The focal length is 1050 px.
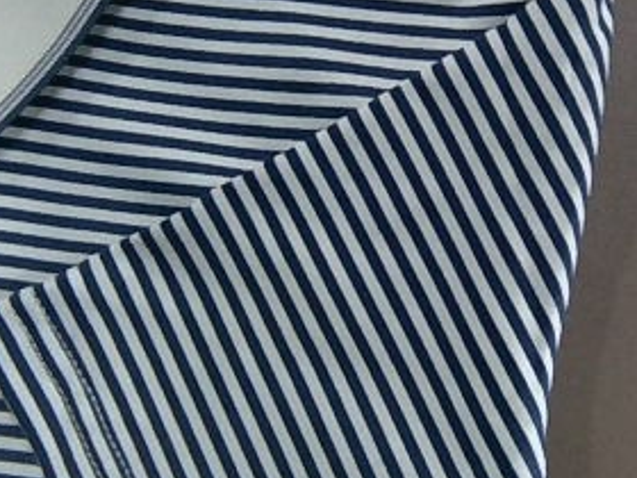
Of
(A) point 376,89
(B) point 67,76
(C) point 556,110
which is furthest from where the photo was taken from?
(B) point 67,76

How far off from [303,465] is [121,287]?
2.61 inches

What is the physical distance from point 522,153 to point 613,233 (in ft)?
0.103

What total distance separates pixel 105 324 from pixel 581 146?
0.425ft

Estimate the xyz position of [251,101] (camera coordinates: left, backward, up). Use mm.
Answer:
(17, -281, 36)

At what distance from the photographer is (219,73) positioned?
0.284 m

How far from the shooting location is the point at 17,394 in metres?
0.280

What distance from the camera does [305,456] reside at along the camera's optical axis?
0.262 metres

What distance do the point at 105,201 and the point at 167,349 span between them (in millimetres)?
43

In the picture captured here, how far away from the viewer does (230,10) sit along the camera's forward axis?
0.286 m

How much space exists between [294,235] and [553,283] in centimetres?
6.7

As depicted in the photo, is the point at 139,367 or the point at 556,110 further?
the point at 139,367

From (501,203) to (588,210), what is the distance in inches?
0.93

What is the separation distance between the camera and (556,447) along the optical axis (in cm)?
25.6

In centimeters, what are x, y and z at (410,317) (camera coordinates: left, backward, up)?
(-2.3, -26.2, -2.0)

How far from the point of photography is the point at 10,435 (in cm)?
28.2

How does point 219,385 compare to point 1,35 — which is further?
point 1,35

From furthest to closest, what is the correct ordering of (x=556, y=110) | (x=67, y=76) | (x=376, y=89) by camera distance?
(x=67, y=76) > (x=376, y=89) > (x=556, y=110)

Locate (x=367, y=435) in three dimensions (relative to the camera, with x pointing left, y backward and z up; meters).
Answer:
(-0.012, -0.259, -0.048)

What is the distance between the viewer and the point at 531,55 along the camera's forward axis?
256 mm

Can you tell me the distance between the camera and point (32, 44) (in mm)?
292

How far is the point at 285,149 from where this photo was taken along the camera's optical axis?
0.276 m

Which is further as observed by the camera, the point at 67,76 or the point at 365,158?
the point at 67,76
